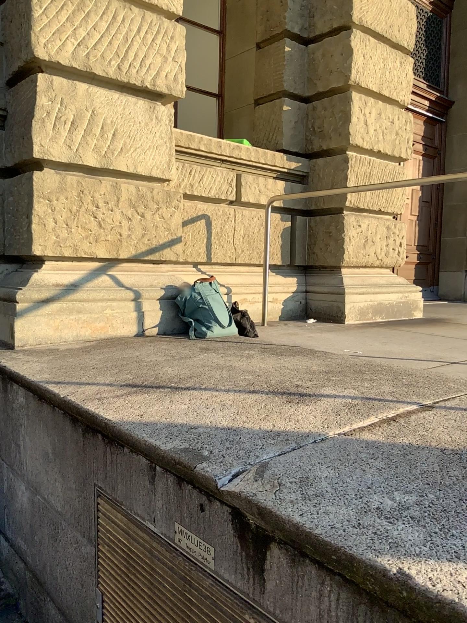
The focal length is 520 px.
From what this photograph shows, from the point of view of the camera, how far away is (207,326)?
3061mm

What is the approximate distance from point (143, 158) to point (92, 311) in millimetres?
978

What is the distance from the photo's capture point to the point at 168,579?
152 cm

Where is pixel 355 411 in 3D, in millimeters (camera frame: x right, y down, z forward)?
(366, 318, 1544)

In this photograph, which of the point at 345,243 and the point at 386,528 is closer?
the point at 386,528

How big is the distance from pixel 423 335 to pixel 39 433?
2422mm

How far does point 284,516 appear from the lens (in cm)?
95

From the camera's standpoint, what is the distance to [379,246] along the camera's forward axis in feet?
15.6

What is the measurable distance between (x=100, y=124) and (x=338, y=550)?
269 cm

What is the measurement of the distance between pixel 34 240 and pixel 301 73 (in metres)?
3.02

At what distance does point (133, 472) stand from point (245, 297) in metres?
2.73

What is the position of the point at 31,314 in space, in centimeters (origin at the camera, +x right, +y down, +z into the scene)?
(-107, 5, 276)

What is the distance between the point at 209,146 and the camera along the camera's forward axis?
4.02 meters

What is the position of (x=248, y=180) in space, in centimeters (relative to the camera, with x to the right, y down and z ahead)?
(13, -104, 432)

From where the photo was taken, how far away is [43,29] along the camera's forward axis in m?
2.66

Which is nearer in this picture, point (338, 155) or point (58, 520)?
point (58, 520)

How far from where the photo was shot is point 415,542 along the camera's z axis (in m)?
0.85

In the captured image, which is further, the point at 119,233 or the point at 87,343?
the point at 119,233

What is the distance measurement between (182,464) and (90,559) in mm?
1041

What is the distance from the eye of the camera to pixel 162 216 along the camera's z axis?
128 inches

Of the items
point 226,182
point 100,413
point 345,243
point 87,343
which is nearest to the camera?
point 100,413

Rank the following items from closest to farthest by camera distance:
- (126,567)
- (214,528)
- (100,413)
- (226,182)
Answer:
(214,528)
(100,413)
(126,567)
(226,182)

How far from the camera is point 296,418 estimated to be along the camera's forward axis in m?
1.48
